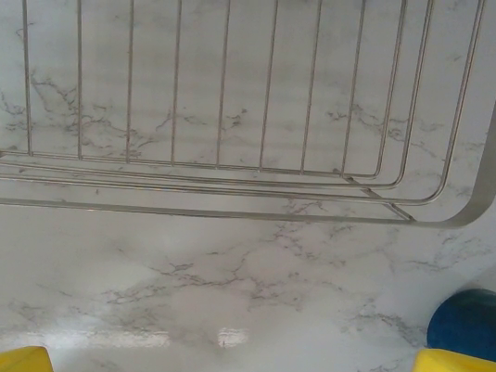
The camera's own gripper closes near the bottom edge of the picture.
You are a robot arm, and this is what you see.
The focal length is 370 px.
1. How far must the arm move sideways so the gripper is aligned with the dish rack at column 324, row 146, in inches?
right 2.7
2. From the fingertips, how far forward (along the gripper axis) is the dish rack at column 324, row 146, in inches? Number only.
8.4
